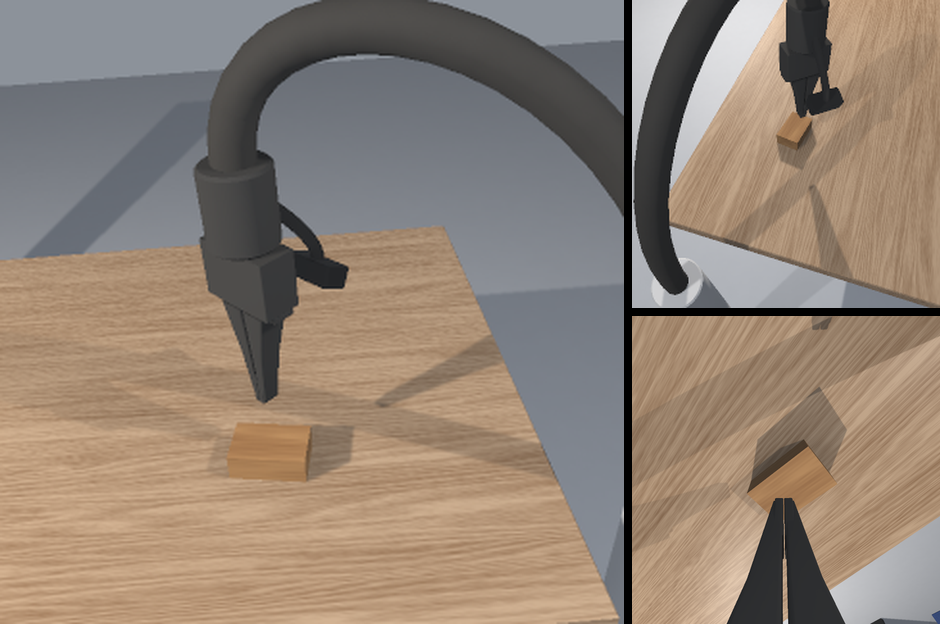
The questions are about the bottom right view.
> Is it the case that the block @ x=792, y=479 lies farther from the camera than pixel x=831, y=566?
no
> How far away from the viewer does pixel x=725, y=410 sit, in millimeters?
Maybe 166 mm.
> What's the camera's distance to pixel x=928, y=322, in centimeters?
Close to 14.4 cm.
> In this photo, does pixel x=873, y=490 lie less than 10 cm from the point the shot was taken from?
no
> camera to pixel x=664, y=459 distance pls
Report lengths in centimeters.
Pixel x=664, y=459 sits about 18.5 cm away.
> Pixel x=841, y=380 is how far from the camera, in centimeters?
The depth is 16.0 cm.
